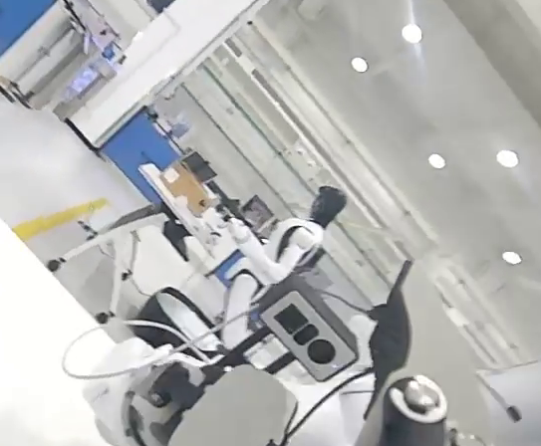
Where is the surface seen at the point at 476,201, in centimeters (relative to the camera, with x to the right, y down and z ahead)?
(242.1, -24.5, 627.9)

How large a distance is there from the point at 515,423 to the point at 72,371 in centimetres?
51.7

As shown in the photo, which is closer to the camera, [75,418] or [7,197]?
[75,418]

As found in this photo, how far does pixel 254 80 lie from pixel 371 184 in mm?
2101

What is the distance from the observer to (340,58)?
21.176 ft

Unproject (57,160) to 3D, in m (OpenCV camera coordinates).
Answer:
(-2.037, -0.621, 4.358)

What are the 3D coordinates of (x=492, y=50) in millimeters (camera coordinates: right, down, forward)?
(2291, -1807, 5546)

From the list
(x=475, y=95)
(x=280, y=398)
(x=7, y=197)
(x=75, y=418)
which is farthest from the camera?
(x=475, y=95)

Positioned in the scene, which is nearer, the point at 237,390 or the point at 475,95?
the point at 237,390

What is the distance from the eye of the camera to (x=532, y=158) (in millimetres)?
5863

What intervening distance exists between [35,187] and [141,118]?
3378 millimetres

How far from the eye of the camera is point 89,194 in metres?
4.474

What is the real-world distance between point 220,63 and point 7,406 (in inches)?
258.86

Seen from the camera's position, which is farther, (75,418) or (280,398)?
(75,418)

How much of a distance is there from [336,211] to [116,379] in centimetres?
267.5

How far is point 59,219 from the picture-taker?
3144 mm

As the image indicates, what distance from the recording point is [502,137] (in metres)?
5.892

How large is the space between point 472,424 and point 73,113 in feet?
20.718

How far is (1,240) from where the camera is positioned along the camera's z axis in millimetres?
663

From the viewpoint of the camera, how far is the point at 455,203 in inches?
256.86

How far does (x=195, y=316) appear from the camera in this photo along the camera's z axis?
2880mm

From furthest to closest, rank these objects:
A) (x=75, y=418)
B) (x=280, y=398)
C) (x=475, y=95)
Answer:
(x=475, y=95), (x=75, y=418), (x=280, y=398)

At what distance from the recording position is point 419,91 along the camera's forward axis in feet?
19.881
